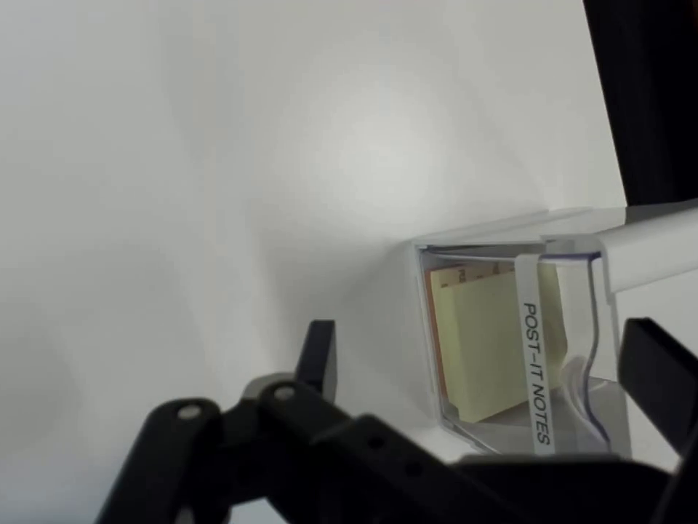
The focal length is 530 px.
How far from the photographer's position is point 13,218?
0.224 m

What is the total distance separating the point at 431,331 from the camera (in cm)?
30.3

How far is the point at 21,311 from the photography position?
227 mm

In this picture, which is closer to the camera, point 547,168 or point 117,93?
point 117,93

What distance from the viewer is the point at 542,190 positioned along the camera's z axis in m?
0.345

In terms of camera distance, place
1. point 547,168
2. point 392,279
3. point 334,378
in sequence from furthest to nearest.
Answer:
point 547,168 → point 392,279 → point 334,378

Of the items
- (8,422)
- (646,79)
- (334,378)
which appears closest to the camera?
(334,378)

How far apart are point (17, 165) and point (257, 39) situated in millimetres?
119

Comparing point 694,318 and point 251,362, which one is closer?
point 694,318

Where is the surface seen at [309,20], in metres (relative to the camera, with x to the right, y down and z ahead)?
(-0.020, -0.123, 0.274)

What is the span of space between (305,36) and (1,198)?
155mm

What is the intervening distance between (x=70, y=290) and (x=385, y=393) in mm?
166

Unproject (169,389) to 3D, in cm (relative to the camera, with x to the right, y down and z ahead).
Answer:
(-8.3, 5.9, 25.2)

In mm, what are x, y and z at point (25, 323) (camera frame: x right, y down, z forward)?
(-132, 25, 227)

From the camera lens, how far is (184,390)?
0.255 metres

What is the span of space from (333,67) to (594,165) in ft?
0.660

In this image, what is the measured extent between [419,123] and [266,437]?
0.232 m

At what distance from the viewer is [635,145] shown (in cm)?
145.7

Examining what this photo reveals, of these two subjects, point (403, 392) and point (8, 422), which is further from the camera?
point (403, 392)

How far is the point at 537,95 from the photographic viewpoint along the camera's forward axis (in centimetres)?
34.0

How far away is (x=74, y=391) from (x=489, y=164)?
25.2 cm

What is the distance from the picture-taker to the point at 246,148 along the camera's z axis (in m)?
0.263

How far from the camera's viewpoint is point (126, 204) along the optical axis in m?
0.242
